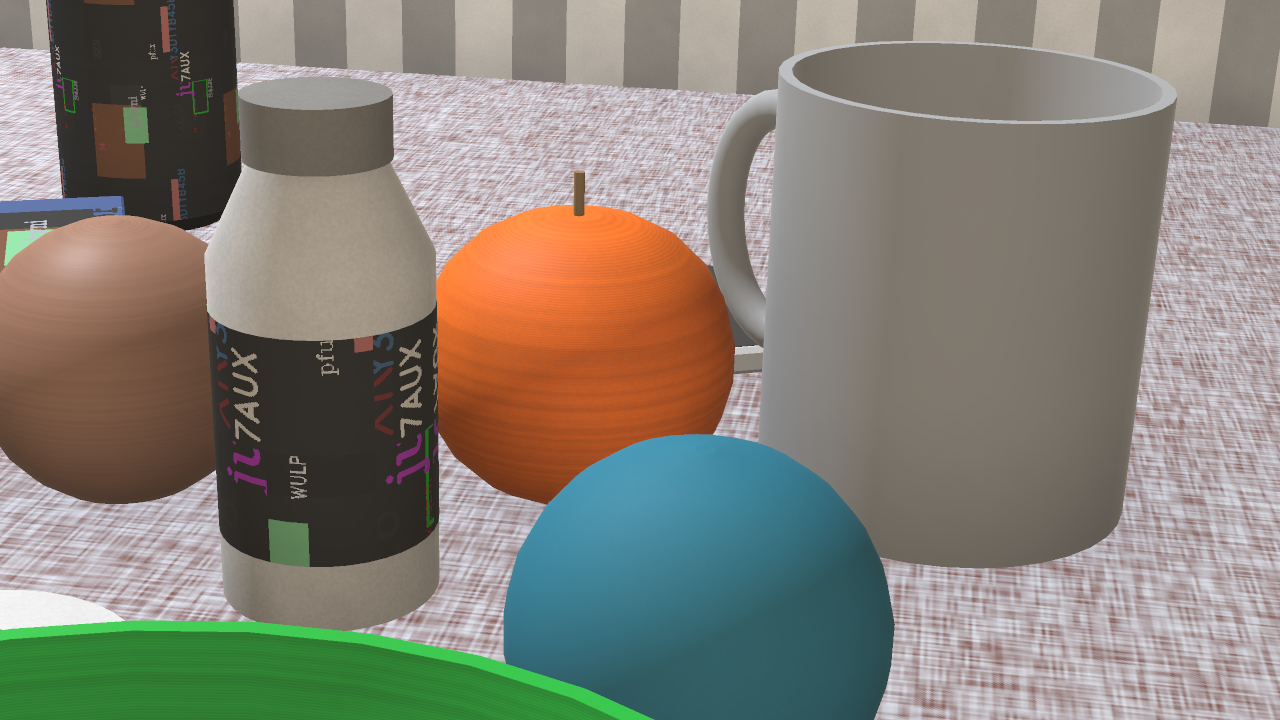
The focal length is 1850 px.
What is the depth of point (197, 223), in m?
0.639
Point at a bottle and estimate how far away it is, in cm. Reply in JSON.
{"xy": [323, 364], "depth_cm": 35.8}
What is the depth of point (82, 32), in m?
0.606
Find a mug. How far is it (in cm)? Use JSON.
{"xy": [952, 286], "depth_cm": 39.2}
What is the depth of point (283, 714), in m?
0.260
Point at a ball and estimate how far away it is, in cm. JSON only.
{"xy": [108, 360], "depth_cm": 39.5}
